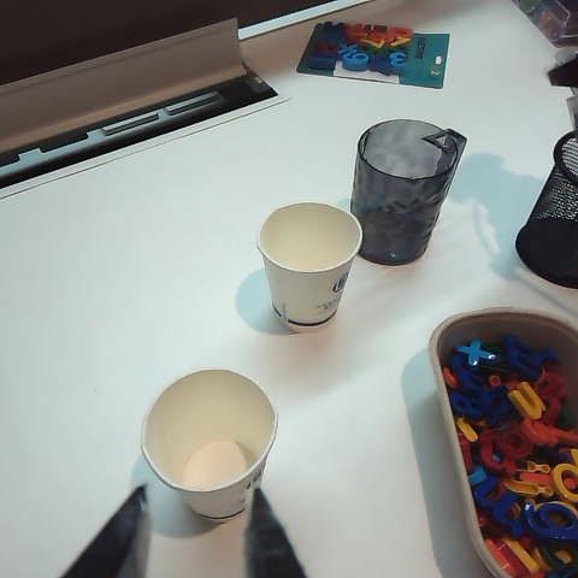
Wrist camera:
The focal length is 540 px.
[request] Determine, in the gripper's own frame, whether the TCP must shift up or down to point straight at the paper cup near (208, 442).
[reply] down
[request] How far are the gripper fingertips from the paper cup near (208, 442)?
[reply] 287 millimetres
